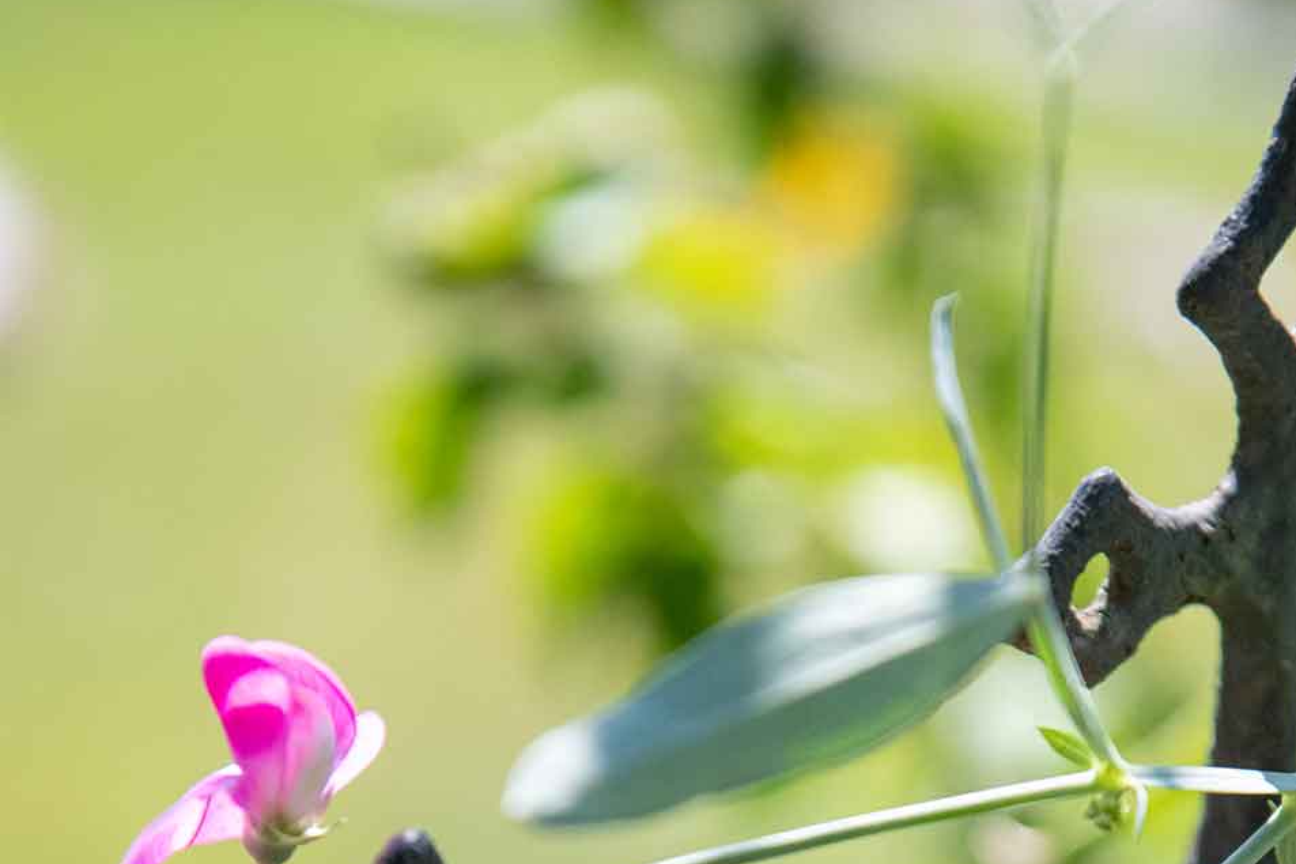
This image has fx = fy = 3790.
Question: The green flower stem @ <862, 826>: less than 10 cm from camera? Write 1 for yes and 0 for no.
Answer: 0

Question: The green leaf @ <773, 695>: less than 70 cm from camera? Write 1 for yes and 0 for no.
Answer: 1

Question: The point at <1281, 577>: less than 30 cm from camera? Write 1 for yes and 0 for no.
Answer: 0

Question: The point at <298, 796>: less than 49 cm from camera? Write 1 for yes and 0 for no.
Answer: 1

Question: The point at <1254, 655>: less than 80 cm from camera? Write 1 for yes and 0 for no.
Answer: 1

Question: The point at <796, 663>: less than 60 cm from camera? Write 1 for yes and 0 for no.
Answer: 1

